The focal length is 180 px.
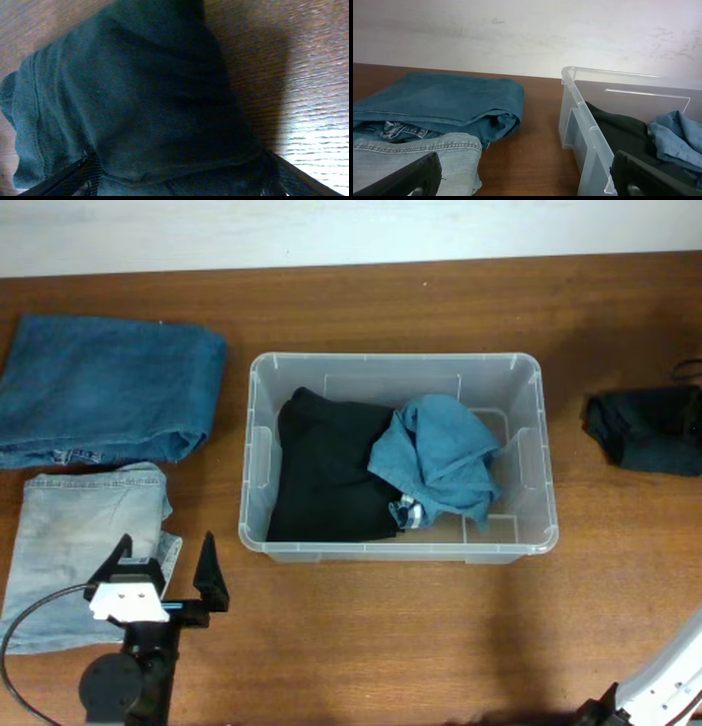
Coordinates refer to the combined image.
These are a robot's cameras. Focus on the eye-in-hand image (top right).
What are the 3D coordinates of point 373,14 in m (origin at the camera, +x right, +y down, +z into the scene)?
(-0.459, -0.248, 0.519)

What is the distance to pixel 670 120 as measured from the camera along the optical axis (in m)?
0.34

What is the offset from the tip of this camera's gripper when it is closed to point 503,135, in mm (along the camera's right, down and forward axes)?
(-41, 29, 201)

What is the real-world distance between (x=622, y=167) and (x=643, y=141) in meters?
0.30

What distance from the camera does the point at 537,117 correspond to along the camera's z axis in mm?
424

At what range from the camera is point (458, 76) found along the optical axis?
46.6 cm

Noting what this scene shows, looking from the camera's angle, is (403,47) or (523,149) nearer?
(523,149)

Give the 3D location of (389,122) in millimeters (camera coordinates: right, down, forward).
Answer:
(-223, 39, 282)

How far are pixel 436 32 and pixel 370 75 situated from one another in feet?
0.76

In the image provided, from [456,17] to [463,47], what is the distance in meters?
0.09

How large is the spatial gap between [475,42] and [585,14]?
35.9 cm

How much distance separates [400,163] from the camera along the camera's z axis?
8.73 inches

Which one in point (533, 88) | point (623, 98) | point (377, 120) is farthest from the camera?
point (533, 88)

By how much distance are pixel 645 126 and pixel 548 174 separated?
0.23 meters

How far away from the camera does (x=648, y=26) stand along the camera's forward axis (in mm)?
577

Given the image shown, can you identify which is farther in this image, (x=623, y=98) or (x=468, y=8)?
(x=468, y=8)

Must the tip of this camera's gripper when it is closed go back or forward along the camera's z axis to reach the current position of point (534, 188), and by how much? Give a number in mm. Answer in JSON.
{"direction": "forward", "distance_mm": 168}

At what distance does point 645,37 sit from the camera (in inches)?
23.46

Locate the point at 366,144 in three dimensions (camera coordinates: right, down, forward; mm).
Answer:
(-220, 63, 239)

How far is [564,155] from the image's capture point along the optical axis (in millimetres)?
327

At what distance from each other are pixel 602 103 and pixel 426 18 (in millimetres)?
554

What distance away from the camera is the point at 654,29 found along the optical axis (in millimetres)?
583

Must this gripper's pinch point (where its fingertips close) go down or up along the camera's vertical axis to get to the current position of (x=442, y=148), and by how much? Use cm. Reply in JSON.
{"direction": "down", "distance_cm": 3.1}

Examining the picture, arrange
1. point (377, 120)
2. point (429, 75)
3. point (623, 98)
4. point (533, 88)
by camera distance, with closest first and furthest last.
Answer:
point (377, 120) → point (623, 98) → point (429, 75) → point (533, 88)

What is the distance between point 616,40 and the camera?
1.952 ft

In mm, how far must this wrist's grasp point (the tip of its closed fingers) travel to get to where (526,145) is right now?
250

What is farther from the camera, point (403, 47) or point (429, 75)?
point (403, 47)
